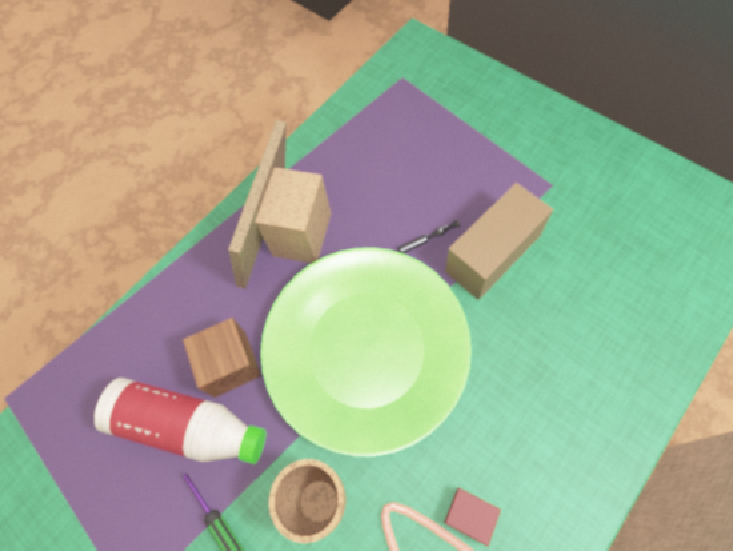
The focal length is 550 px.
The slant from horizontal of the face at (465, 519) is 0 deg.
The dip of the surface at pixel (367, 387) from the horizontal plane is 0 deg.
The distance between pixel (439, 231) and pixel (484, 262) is 3.4 inches.
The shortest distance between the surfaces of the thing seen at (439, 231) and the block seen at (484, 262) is 0.9 inches.
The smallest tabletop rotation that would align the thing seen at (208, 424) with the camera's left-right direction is 15 deg.
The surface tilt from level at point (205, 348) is 0 deg.
